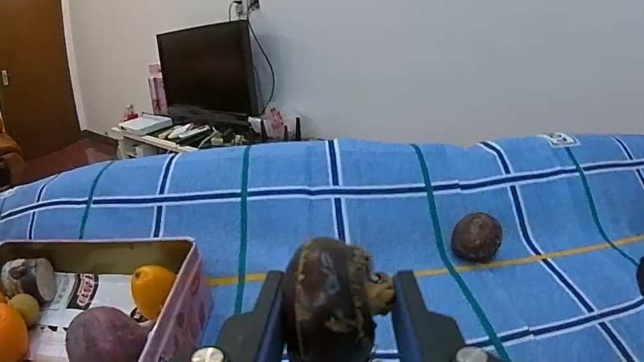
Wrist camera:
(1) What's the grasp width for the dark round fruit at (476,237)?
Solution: 4.1 centimetres.
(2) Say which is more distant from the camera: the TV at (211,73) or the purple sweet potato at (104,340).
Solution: The TV.
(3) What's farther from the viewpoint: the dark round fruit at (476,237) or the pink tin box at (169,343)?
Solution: The dark round fruit.
